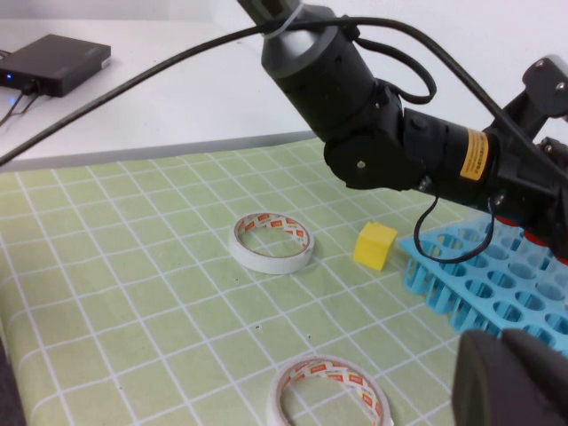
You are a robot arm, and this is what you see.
[INFO] depth to the yellow cube located at (x=374, y=246): 58.8 cm.
[INFO] the spot at (x=343, y=53) depth: 36.3 cm.
[INFO] nearer item, the spot at (x=397, y=286) vs the spot at (x=278, y=384): The spot at (x=278, y=384).
[INFO] range to the spot at (x=214, y=347): 47.1 cm.
[INFO] the spot at (x=396, y=250) depth: 63.4 cm.
[INFO] sensor-to-spot at (x=469, y=315) distance: 51.3 cm.
